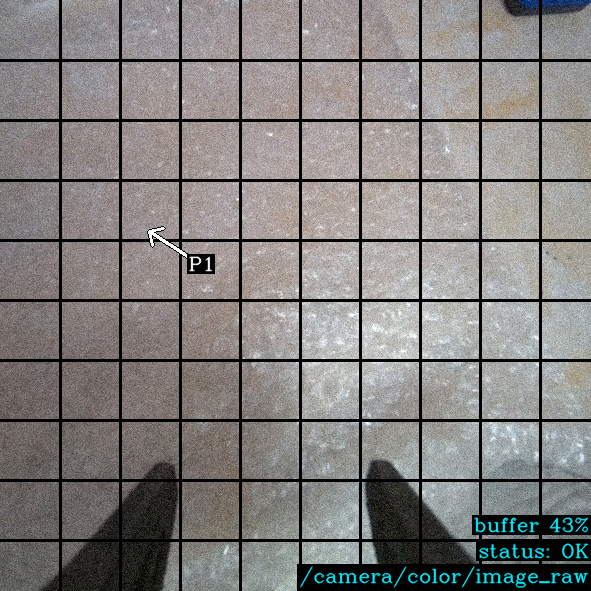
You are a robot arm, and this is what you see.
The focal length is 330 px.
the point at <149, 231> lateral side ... left
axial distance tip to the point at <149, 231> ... 7.4 centimetres
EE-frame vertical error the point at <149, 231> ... up by 4.6 centimetres
